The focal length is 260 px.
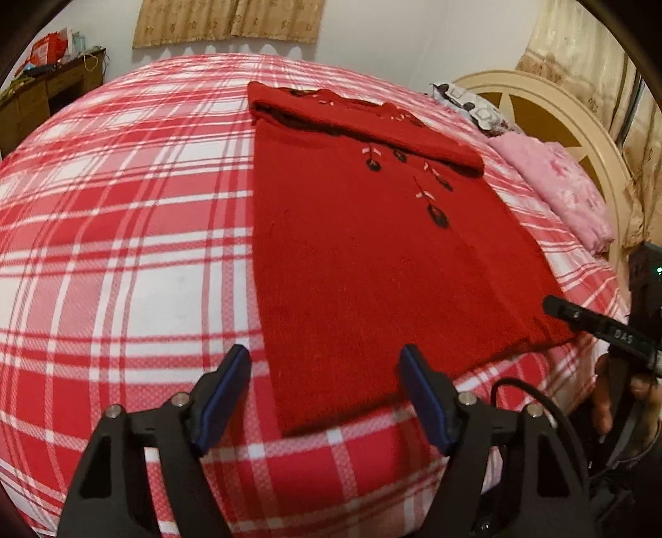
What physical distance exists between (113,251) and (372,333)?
163 millimetres

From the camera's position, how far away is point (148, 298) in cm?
11.2

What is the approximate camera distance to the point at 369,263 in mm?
154

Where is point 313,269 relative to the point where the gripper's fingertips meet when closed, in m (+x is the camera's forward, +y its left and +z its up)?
(0.010, 0.005, 0.042)

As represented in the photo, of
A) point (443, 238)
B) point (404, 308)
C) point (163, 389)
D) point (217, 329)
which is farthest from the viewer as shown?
point (443, 238)

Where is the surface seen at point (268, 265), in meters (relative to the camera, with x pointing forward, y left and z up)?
(0.135, 0.030, 0.009)

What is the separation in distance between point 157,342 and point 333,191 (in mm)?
159

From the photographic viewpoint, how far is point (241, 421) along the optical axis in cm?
9.6

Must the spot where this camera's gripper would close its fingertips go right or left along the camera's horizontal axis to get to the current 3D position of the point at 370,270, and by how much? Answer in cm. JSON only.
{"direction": "right", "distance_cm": 2.9}

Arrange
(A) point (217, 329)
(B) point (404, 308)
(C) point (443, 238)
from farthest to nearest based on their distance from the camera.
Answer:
1. (C) point (443, 238)
2. (B) point (404, 308)
3. (A) point (217, 329)

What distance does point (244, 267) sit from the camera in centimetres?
13.5

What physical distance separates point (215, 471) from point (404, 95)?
1.124 m

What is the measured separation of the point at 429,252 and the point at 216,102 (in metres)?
0.361

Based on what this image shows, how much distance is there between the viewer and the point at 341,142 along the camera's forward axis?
9.89 inches

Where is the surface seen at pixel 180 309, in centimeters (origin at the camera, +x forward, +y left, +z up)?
(11.4, 7.3, -1.4)

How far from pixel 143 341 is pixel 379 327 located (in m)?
0.123

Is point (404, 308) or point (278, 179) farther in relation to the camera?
point (278, 179)

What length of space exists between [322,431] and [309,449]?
0.41 inches

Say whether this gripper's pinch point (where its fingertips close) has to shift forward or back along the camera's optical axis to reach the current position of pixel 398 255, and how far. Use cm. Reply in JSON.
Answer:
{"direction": "forward", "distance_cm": 3.5}

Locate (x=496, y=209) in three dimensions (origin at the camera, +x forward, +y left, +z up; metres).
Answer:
(0.269, -0.230, 0.097)

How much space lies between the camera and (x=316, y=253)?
5.79 inches

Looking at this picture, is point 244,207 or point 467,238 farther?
point 467,238

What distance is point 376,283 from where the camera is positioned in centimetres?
14.7

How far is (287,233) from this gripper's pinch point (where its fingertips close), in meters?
0.070

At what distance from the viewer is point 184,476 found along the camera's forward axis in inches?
1.52

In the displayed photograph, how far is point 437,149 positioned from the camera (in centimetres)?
30.6

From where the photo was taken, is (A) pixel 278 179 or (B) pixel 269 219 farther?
(A) pixel 278 179
